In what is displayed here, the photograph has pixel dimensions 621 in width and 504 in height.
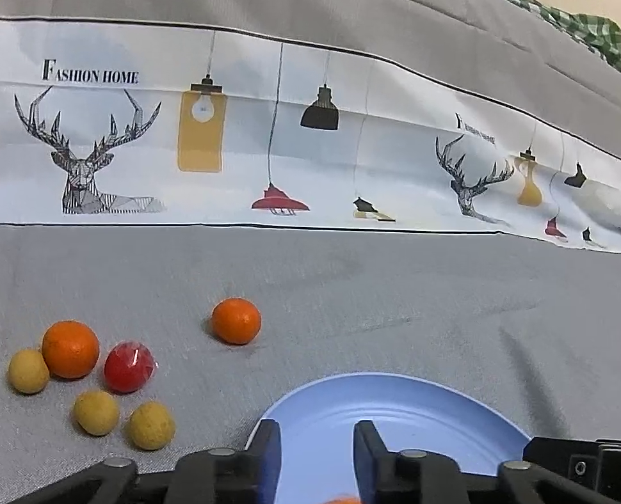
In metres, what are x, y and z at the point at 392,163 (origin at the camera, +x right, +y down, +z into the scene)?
(0.128, -0.142, 0.738)

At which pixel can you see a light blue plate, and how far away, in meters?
(398,401), 0.303 meters

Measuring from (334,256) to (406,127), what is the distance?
30.7 centimetres

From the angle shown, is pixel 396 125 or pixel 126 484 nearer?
pixel 126 484

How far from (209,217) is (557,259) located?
0.59 m

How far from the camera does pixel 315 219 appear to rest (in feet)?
2.04

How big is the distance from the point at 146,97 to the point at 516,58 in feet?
2.16

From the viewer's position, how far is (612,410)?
1.197 feet

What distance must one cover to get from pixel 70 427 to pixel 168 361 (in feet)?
0.30

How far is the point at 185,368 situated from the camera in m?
0.31

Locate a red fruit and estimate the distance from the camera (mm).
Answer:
(130, 366), 269 mm

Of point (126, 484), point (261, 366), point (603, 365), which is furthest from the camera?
point (603, 365)

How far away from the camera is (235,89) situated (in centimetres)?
61.4

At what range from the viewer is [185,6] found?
55.7 centimetres

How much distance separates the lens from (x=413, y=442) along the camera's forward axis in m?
0.28

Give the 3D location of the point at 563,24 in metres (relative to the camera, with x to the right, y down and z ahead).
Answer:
(0.576, -0.554, 0.911)

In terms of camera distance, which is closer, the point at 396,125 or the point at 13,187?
the point at 13,187

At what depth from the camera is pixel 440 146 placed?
75.7cm

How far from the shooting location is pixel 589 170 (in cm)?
93.4
